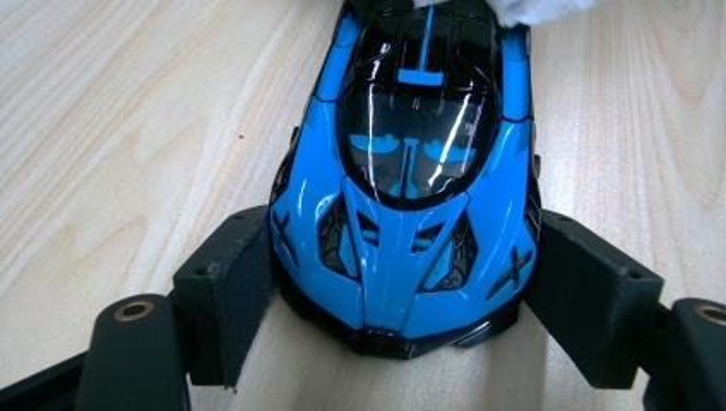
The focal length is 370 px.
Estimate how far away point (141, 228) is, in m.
0.118
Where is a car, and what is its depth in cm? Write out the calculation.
Location: (406, 214)
Endpoints: (274, 178), (536, 178)
Size in the image = 536 − 274 = 262 px
True size ≈ 6.0 cm
Distance = focal length × true size ÷ size in the image = 370 × 6.0 ÷ 262 = 8.5 cm
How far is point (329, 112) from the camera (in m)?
0.090
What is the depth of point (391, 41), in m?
0.092
